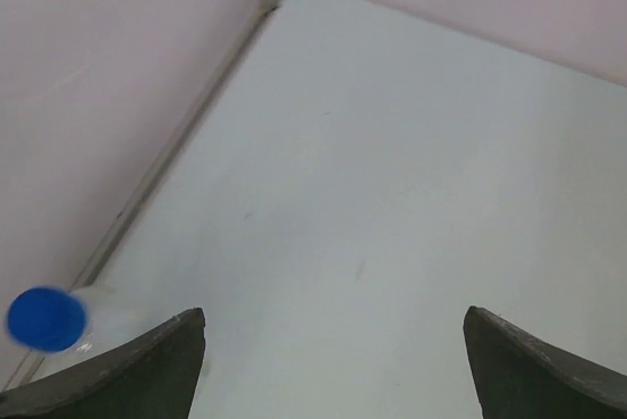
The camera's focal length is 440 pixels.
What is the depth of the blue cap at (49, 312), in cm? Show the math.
Actual size ≈ 2.9 cm
Endpoints: (35, 348), (59, 289)
Size in pixels = √((59 − 35)² + (348 − 289)²) = 64 px
Distance from the camera = focal length × actual size ÷ size in pixels = 440 × 2.9 ÷ 64 = 19.9 cm
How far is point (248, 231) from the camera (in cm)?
48.9
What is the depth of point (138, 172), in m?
0.532
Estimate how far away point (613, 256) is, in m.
0.500
